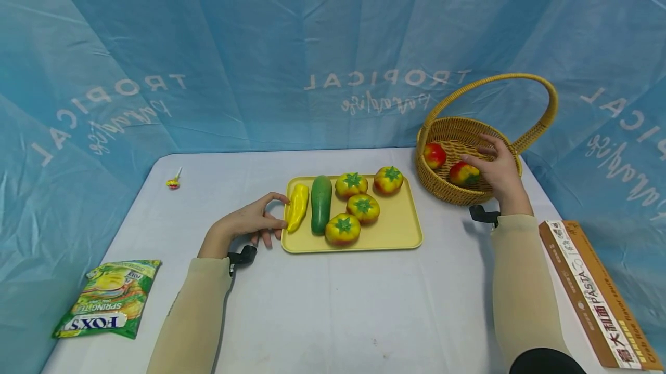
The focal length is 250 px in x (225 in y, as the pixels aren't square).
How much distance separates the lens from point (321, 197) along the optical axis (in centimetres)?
56.5

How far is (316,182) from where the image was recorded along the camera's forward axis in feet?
1.96

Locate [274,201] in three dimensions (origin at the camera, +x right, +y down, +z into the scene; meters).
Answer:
(-0.152, 0.041, 0.596)

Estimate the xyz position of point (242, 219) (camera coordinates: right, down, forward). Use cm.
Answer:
(-18.8, 7.3, 49.1)

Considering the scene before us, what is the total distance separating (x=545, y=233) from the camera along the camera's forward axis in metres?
0.53

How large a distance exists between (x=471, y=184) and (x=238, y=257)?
1.815ft

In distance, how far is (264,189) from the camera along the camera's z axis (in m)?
0.63

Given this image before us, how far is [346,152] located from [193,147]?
426mm

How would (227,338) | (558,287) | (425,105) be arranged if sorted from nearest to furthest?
(227,338) < (558,287) < (425,105)

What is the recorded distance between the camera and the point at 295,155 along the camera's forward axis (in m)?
0.75

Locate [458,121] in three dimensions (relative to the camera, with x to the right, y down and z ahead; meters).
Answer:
(0.322, -0.195, 0.682)

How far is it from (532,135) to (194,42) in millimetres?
724

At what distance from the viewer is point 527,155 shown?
27.37 inches

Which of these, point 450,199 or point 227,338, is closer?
point 227,338

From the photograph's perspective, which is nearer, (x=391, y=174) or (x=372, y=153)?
(x=391, y=174)

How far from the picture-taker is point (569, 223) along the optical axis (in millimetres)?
529

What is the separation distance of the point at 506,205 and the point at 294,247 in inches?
16.45

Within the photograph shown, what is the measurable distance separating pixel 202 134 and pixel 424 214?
1.984 feet

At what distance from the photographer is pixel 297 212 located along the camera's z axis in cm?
55.7

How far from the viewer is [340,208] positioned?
60.6 centimetres

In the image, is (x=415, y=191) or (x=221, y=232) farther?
(x=415, y=191)

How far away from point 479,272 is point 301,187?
42.1 centimetres

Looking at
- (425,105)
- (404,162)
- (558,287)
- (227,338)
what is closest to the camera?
(227,338)
